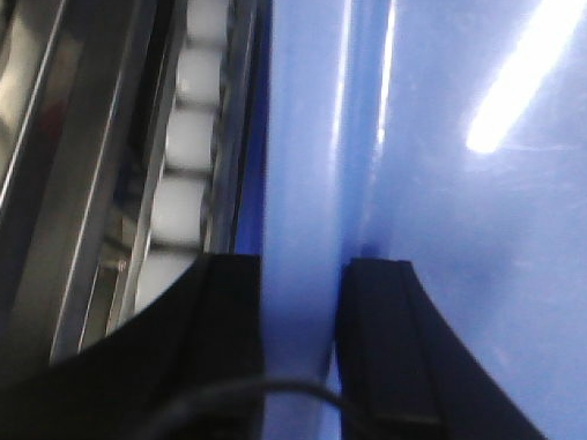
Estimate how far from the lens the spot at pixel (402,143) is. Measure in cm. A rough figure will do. Approx. 14 centimetres.
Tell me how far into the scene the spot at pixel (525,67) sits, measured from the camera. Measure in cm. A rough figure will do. Approx. 14 centimetres.
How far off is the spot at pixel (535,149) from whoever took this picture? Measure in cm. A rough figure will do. Approx. 14 centimetres.
